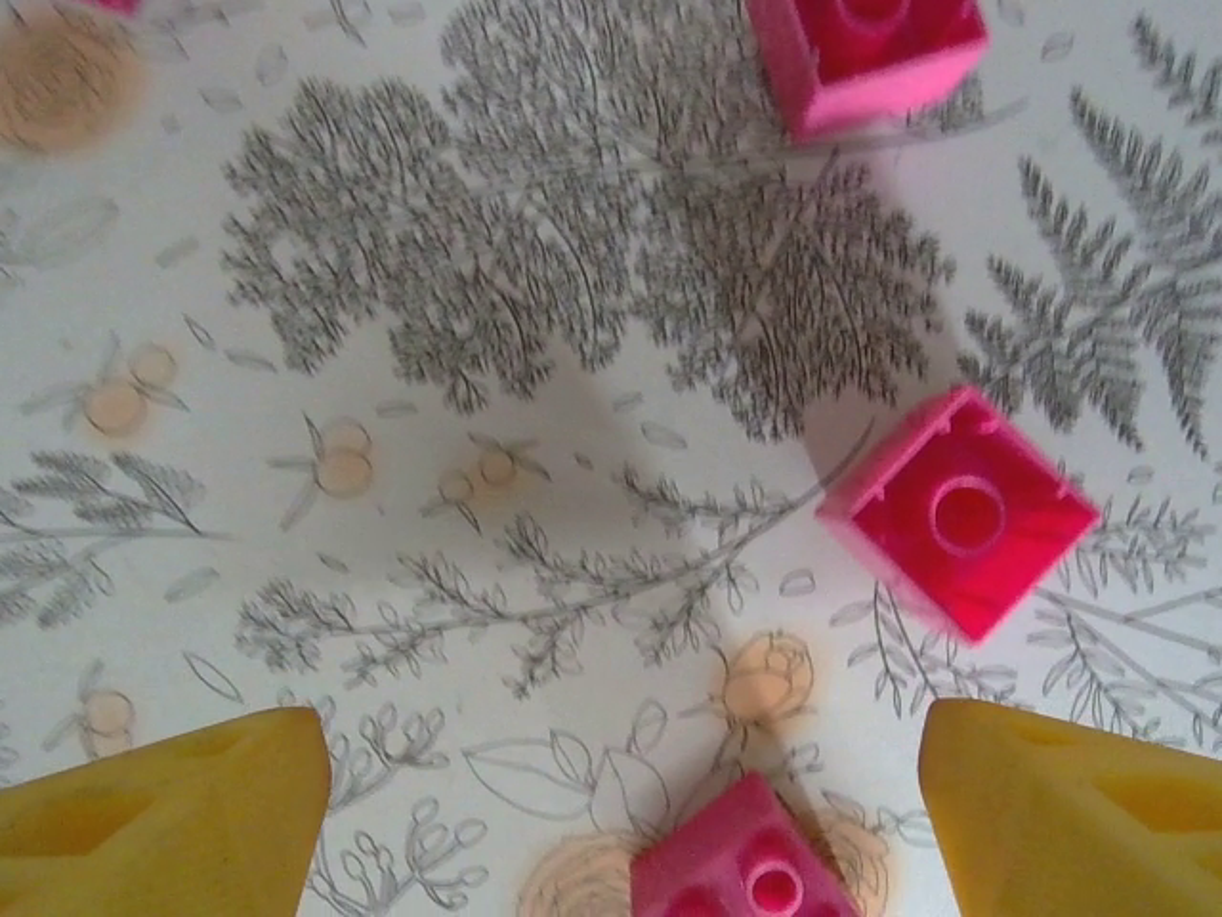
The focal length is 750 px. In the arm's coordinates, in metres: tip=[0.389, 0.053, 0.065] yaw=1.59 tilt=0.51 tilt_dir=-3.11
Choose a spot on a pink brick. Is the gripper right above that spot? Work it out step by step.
Pink brick: at (961, 516)
Going straight down, the gripper lands at: (624, 659)
Error right in the image ≈ 0.058 m
Error up in the image ≈ 0.027 m
Image right, in the arm's axes = (cos(yaw), sin(yaw)) = (cos(1.59), sin(1.59)) = (-0.019, 1.000)
Image up, in the arm's axes = (-sin(yaw), cos(yaw)) = (-1.000, -0.019)
Move = error right · image right + error up · image up = 0.058 · (-0.019, 1.000) + 0.027 · (-1.000, -0.019) = (-0.028, 0.057) m
Goal = tip + move = (0.389, 0.053) + (-0.028, 0.057) = (0.361, 0.110) m
Length of the move = √((-0.028)² + 0.057²) = 0.064 m
Lined up (within 0.02 m)? 0.064 ≥ 0.02, so no
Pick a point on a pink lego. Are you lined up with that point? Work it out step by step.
Pink lego: at (846, 62)
Going straight down, the gripper lands at: (624, 659)
Error right in the image ≈ 0.041 m
Error up in the image ≈ 0.107 m
Image right, in the arm's axes = (cos(yaw), sin(yaw)) = (cos(1.59), sin(1.59)) = (-0.019, 1.000)
Image up, in the arm's axes = (-sin(yaw), cos(yaw)) = (-1.000, -0.019)
Move = error right · image right + error up · image up = 0.041 · (-0.019, 1.000) + 0.107 · (-1.000, -0.019) = (-0.108, 0.039) m
Goal = tip + move = (0.389, 0.053) + (-0.108, 0.039) = (0.281, 0.092) m
Length of the move = √((-0.108)² + 0.039²) = 0.115 m
Lined up (within 0.02 m)? 0.115 ≥ 0.02, so no
